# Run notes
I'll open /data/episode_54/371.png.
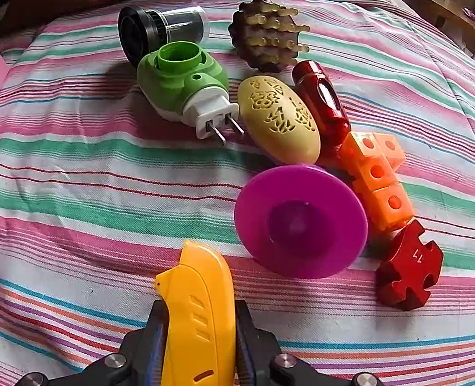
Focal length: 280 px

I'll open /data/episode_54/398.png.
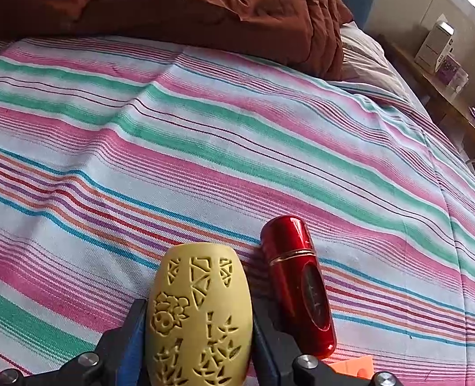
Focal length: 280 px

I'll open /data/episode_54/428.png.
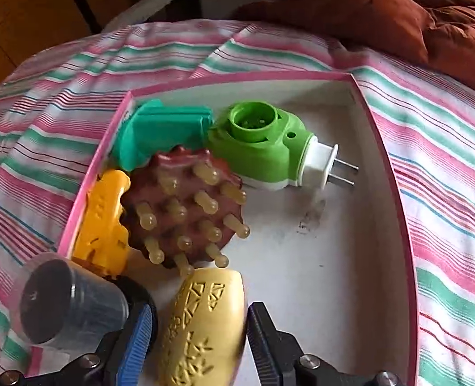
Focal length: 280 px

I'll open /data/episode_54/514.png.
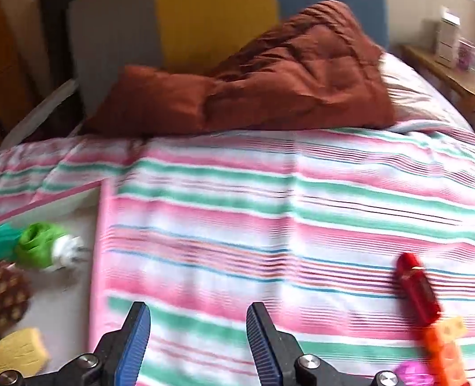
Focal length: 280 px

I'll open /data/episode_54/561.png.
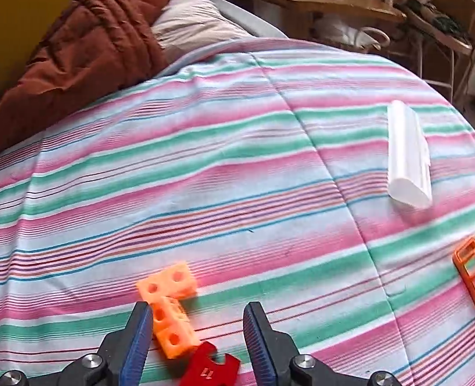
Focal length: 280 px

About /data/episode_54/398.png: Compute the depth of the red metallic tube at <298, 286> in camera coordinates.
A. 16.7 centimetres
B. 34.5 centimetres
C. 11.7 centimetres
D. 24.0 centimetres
C.
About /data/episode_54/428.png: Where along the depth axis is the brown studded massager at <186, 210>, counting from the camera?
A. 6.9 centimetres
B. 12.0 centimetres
B.
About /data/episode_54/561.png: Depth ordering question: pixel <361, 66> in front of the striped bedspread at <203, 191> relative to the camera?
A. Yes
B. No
B.
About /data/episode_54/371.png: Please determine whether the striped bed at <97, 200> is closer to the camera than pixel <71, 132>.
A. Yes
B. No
A.
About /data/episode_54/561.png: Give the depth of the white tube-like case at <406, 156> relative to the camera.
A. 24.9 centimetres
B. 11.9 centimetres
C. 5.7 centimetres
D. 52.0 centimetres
A.
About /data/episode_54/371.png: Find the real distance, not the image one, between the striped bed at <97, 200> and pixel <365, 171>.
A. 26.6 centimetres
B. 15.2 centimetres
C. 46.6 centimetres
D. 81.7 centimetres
B.
